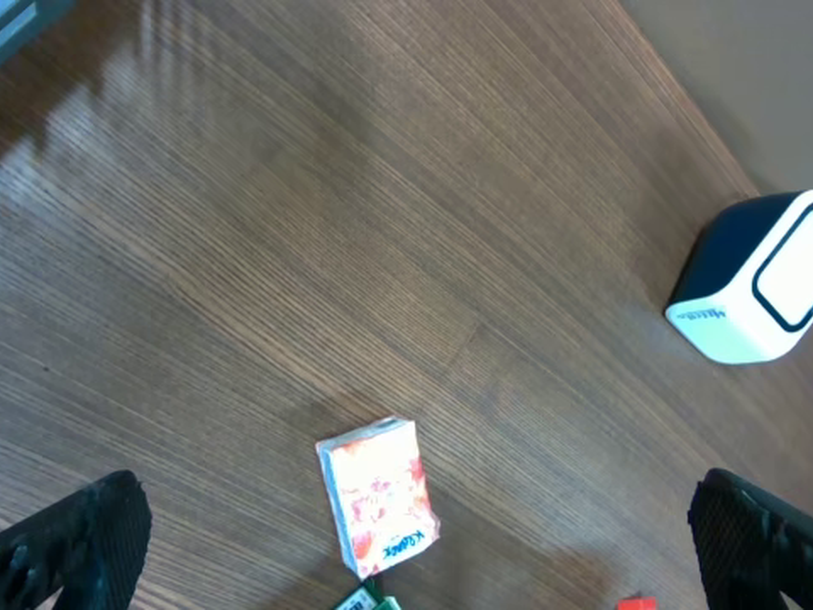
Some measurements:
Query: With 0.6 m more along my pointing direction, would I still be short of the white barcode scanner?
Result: no
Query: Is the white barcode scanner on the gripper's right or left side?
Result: Right for the white barcode scanner.
